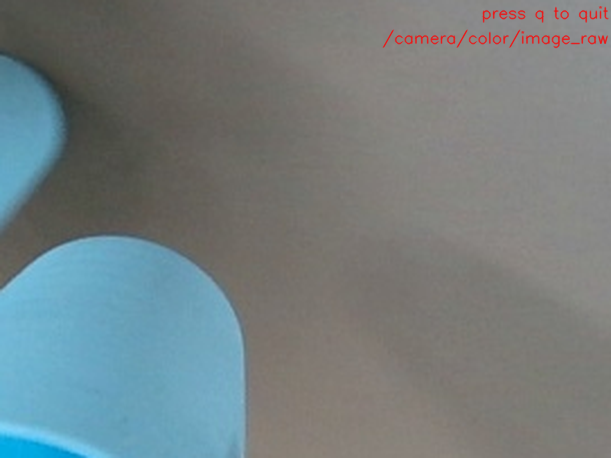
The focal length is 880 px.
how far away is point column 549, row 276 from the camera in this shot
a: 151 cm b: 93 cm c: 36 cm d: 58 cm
c
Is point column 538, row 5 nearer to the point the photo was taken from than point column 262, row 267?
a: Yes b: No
a
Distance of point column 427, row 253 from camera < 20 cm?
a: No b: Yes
a
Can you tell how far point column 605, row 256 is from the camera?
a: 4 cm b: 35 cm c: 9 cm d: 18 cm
b
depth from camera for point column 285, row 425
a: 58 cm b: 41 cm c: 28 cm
b
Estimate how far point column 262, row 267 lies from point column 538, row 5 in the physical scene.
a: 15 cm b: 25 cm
a
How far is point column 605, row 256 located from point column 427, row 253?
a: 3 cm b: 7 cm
b
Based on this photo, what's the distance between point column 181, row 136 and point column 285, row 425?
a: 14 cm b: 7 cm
a
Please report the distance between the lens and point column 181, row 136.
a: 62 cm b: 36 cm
b
